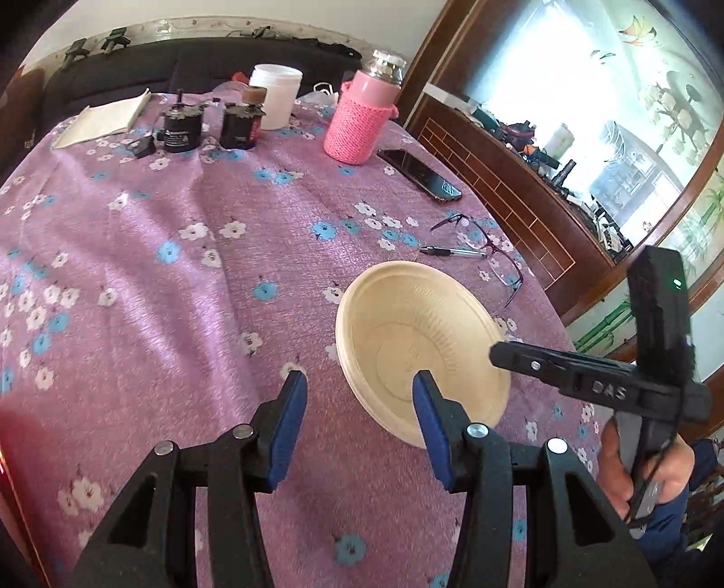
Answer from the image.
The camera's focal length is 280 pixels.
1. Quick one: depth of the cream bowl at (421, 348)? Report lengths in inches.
roughly 8.5 inches
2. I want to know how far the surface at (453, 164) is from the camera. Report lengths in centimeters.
roughly 104.6 centimeters
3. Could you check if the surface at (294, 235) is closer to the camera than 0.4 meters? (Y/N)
Y
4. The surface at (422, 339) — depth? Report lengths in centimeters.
roughly 21.9 centimeters
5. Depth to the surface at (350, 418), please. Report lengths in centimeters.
roughly 17.8 centimeters
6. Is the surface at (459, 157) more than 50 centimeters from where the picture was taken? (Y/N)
Y
